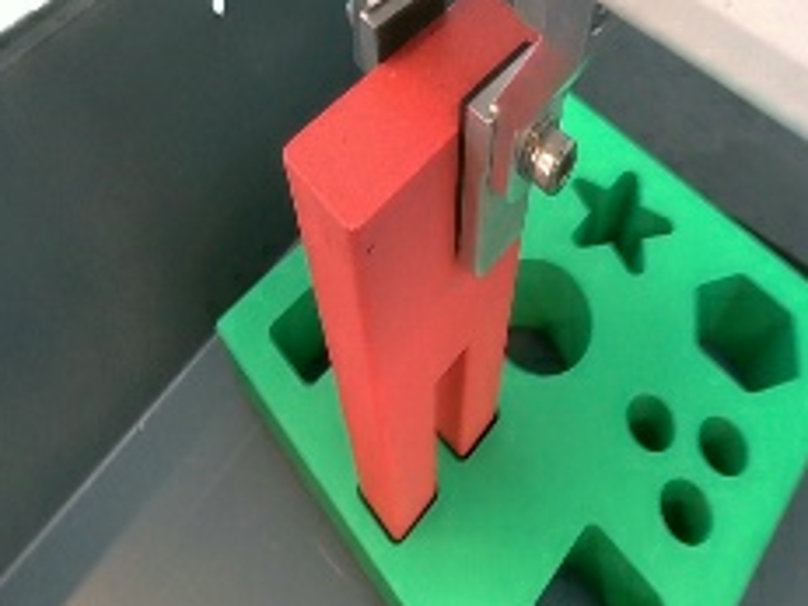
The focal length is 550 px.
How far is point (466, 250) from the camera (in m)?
0.135
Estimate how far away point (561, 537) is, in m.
0.224
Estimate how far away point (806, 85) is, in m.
0.063
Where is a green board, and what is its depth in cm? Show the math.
Pixel: (669, 387)
Edge pixels: (370, 568), (807, 283)
Apparent span = sqrt((807 - 370)**2 + (568 - 283)**2) = 522 px
Real span ~ 24.2 cm
Distance = focal length * real span / apparent span = 550 * 24.2 / 522 = 25.5 cm
